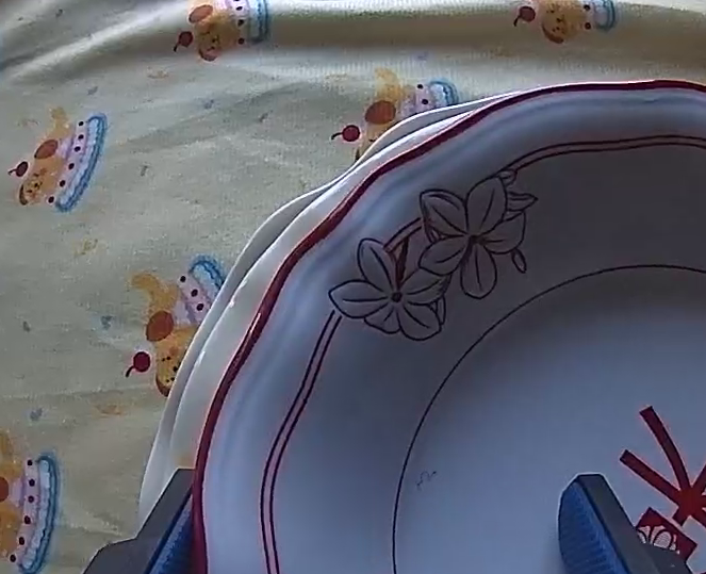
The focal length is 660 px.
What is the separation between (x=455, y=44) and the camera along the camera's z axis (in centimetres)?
20.4

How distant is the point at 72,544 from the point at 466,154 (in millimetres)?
147

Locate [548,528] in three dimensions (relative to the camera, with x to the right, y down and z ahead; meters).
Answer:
(0.039, 0.048, 0.120)

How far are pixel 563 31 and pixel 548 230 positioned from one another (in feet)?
0.361

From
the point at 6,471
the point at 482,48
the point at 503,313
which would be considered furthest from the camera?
the point at 482,48

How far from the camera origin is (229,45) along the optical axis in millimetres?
217

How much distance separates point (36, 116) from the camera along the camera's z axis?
0.218m

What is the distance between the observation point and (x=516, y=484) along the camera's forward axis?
122 millimetres

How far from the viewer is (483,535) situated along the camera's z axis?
120mm

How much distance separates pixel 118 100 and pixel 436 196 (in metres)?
0.146

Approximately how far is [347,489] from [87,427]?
0.322 ft

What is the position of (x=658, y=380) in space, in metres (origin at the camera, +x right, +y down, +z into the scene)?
(0.064, 0.019, 0.127)

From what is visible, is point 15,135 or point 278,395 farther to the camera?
point 15,135

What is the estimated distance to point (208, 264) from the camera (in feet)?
0.618

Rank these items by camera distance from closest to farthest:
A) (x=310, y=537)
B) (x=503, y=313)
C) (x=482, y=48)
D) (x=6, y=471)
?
(x=310, y=537), (x=503, y=313), (x=6, y=471), (x=482, y=48)

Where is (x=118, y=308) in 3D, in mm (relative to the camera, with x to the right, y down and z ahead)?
(-70, 6, 188)

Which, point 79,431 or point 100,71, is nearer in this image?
point 79,431

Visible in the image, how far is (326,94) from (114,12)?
0.333 ft

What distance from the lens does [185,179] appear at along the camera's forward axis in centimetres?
20.0

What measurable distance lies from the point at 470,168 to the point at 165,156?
120 millimetres

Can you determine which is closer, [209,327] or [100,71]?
[209,327]

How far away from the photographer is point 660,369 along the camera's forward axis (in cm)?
12.7

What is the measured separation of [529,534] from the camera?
12.0cm
